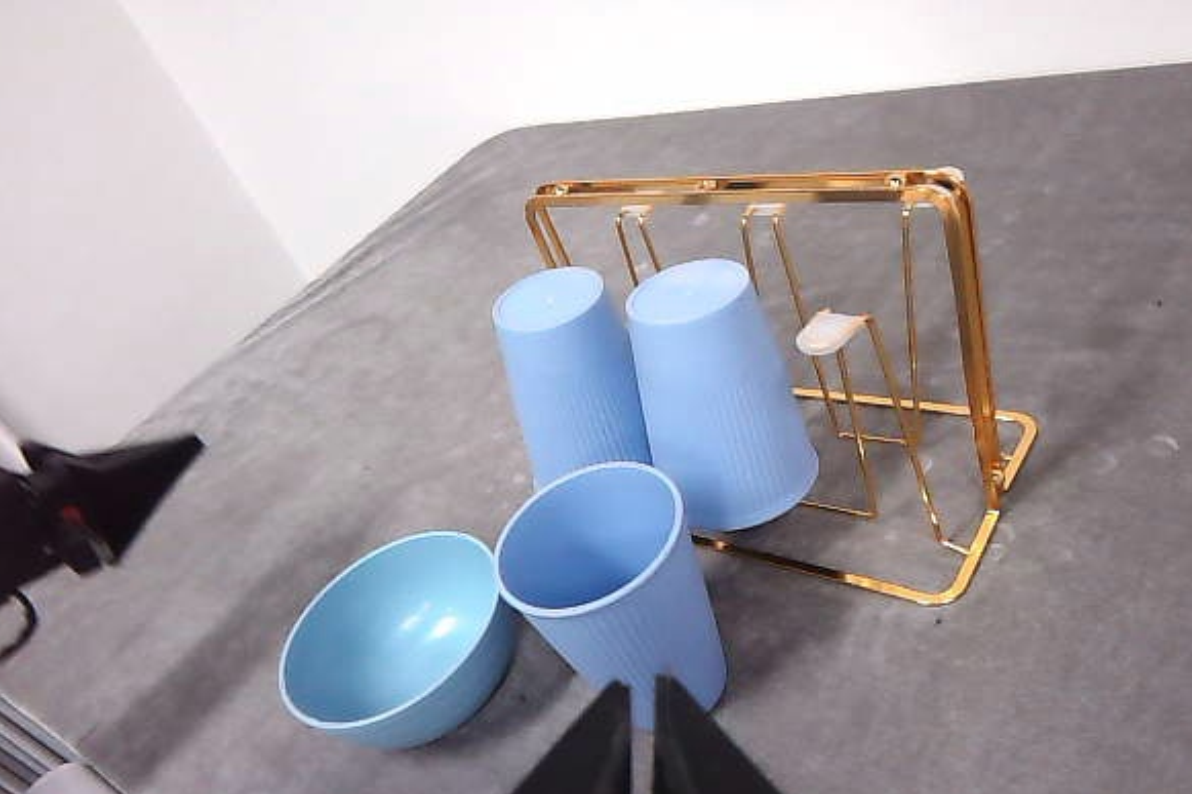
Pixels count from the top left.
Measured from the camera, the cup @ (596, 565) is 0.428 m away.
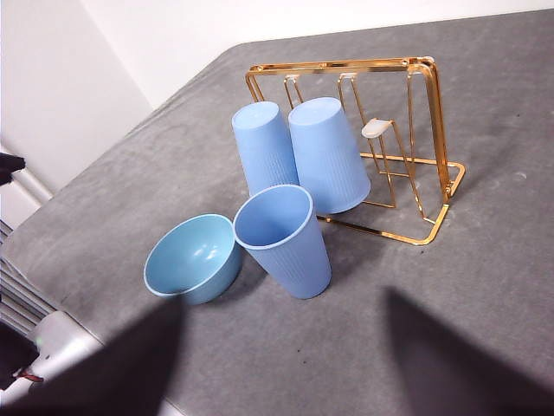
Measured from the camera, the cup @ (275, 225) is 0.426 m away.
